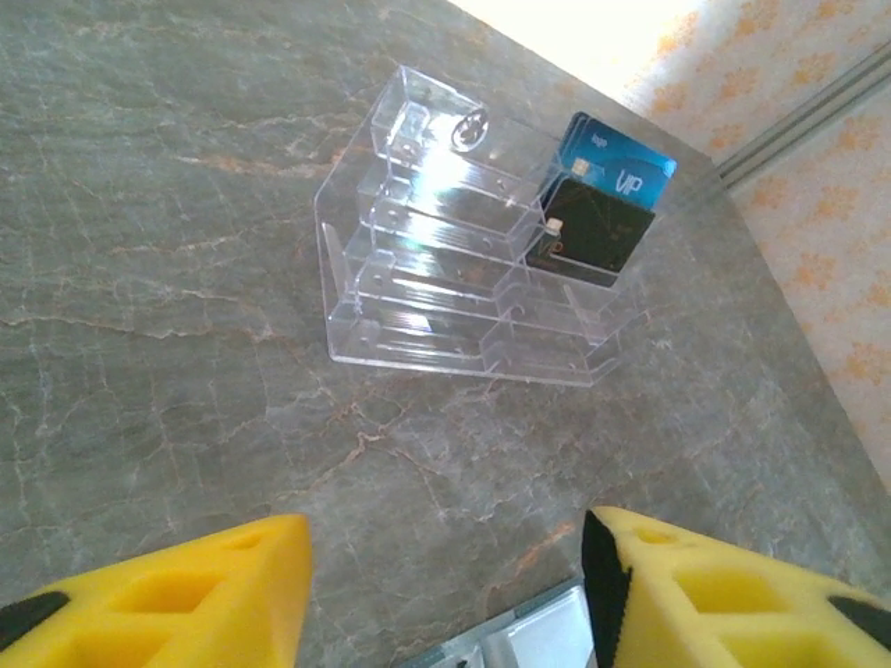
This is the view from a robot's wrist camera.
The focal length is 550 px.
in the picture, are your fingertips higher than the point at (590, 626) yes
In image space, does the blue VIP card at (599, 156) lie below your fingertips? no
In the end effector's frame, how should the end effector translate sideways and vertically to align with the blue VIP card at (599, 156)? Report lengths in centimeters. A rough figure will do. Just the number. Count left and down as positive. [-9, -3]
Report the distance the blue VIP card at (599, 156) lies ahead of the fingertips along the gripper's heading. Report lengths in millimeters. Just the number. 260
